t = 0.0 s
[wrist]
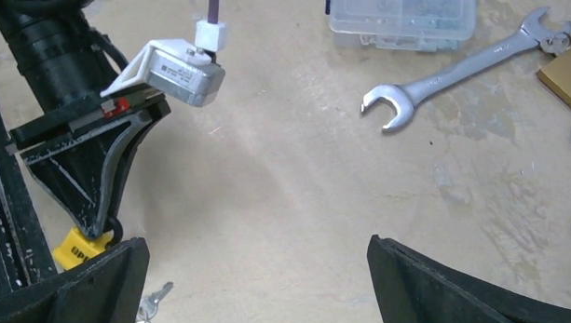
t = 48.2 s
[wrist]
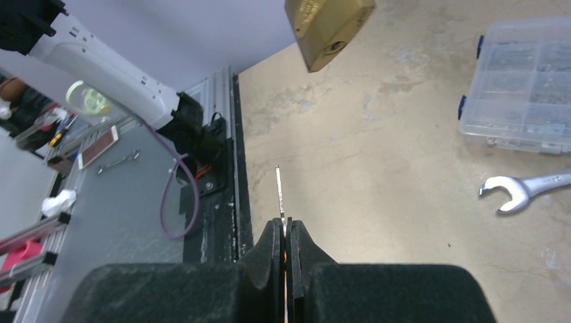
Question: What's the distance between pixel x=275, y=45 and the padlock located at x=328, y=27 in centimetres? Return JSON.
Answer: {"value_cm": 65}

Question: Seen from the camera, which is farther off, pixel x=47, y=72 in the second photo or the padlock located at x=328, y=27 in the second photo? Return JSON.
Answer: {"value": "pixel x=47, y=72 in the second photo"}

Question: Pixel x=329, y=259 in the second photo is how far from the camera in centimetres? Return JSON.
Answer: {"value_cm": 10}

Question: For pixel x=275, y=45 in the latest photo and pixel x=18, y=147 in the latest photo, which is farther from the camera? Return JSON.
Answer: {"value": "pixel x=18, y=147 in the latest photo"}

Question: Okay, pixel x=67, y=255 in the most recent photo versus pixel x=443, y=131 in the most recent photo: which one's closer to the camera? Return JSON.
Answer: {"value": "pixel x=443, y=131 in the most recent photo"}

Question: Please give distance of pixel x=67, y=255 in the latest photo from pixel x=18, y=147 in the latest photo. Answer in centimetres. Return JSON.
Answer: {"value_cm": 118}

